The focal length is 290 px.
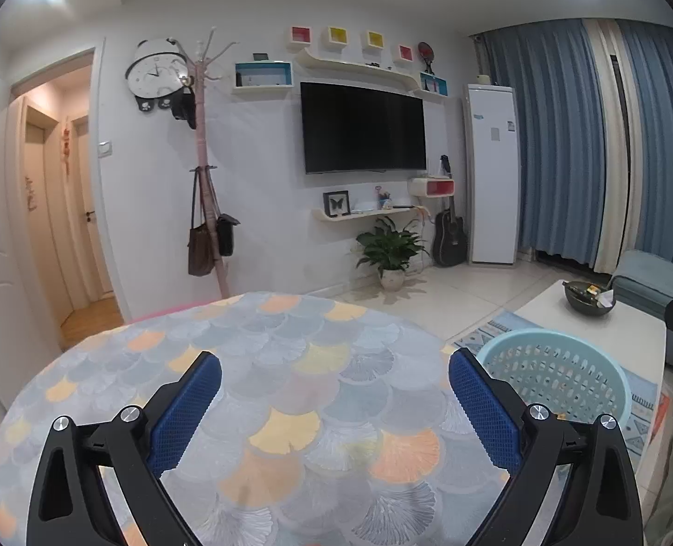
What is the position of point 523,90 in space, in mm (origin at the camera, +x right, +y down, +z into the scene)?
(1813, -1772, 1887)

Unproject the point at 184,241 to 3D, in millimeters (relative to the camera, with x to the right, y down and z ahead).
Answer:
(-886, -187, 1495)

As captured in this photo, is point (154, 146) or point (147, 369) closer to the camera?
point (147, 369)

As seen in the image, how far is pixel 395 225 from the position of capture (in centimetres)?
221.3

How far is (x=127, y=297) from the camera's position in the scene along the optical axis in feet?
4.594

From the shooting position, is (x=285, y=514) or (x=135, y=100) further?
(x=135, y=100)

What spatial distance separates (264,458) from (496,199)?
8.617 ft

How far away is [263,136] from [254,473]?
1747mm

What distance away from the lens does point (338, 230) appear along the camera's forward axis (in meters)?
1.986

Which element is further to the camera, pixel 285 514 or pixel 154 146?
pixel 154 146

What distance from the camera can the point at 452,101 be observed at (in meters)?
2.196

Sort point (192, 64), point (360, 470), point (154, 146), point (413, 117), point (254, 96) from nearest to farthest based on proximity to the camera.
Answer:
point (360, 470), point (192, 64), point (154, 146), point (254, 96), point (413, 117)

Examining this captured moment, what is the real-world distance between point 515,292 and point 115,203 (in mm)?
2770

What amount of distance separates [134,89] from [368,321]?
69.12 inches

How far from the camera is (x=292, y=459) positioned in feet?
0.551

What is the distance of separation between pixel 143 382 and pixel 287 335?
175 millimetres

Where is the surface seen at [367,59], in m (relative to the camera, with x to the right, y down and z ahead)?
(0.233, -1.624, 1.708)

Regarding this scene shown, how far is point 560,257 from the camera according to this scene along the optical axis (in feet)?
7.204

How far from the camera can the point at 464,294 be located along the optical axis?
195.6cm

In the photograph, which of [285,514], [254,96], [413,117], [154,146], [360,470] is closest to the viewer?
[285,514]

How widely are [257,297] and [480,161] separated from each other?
7.986 ft

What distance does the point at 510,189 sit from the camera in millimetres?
2111

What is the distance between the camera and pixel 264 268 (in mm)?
1794
